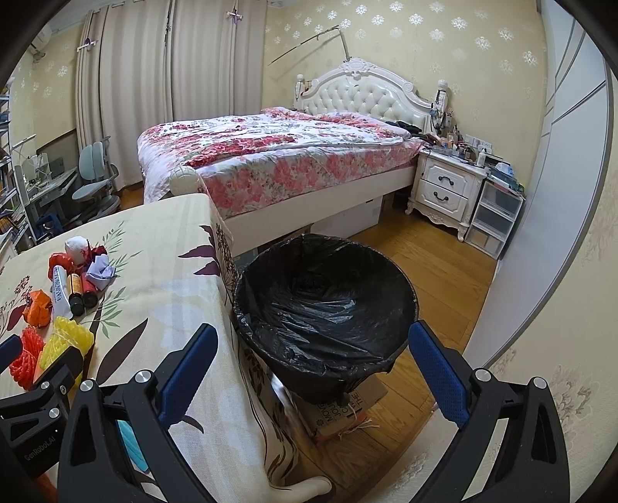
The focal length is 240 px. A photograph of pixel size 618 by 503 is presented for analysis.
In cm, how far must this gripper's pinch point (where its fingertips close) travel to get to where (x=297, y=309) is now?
28.5

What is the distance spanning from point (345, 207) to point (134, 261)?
112.2cm

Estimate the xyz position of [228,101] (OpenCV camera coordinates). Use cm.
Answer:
(-109.7, -207.1, 245.8)

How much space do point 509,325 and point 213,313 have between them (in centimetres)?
63.7

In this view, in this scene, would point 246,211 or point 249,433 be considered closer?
point 249,433

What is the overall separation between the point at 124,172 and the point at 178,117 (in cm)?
92.7

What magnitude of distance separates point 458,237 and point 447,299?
0.72 m

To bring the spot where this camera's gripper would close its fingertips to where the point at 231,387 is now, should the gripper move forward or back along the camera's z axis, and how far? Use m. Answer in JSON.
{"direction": "forward", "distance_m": 0.033}

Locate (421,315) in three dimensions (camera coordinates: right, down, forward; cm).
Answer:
(51.1, 25.6, 100.0)

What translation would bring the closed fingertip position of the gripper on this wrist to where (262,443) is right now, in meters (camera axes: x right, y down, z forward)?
(-0.040, 0.106, 0.013)

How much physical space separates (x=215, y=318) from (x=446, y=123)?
7.112 feet

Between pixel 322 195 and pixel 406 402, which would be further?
pixel 322 195

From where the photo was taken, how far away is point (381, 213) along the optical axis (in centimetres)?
172.9

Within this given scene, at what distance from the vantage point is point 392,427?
60.8cm

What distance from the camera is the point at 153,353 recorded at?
0.17 m

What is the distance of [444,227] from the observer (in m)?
1.69

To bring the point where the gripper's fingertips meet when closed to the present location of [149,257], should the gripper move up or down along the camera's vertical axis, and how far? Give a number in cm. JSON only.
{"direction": "up", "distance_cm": 4.1}

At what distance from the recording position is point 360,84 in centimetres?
188.1

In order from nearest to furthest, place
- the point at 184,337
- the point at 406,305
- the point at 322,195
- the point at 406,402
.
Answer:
the point at 184,337
the point at 406,305
the point at 406,402
the point at 322,195

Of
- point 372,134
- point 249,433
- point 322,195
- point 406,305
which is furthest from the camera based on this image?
point 372,134

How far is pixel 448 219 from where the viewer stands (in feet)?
5.12

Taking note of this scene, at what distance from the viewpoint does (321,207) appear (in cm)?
111.1

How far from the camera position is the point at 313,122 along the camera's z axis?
5.385ft

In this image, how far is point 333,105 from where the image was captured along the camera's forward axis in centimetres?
220.3

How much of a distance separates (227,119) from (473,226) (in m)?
2.31

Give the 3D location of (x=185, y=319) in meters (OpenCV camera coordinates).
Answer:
(-0.123, 0.058, 0.203)
